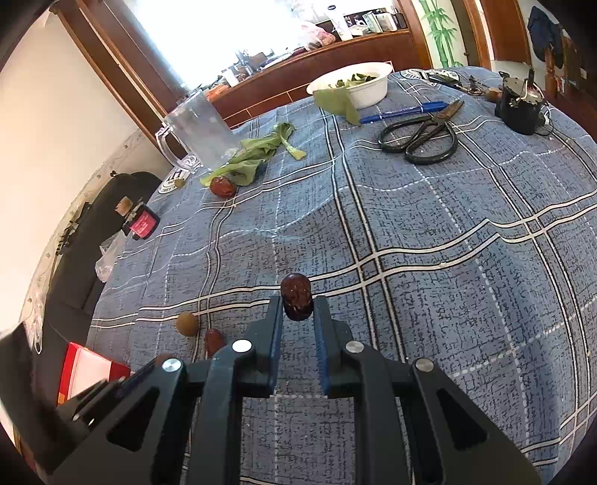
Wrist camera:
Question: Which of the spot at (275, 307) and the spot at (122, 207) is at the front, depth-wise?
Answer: the spot at (275, 307)

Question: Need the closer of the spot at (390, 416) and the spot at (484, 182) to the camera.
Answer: the spot at (390, 416)

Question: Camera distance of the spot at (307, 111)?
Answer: 15.0 in

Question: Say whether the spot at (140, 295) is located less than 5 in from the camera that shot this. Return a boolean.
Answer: false

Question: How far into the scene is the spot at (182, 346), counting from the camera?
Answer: 7.3 in

